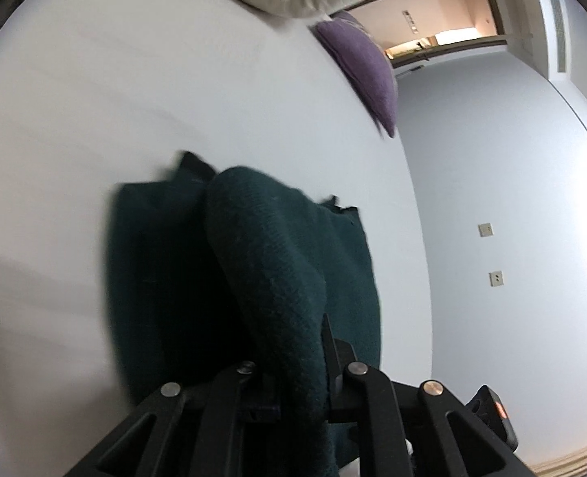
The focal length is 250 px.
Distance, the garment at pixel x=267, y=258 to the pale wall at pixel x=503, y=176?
1810 millimeters.

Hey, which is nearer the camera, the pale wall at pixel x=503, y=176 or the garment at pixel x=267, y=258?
The garment.

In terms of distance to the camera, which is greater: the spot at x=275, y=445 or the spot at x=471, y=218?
The spot at x=471, y=218.

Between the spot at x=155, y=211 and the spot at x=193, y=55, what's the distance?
163 millimeters.

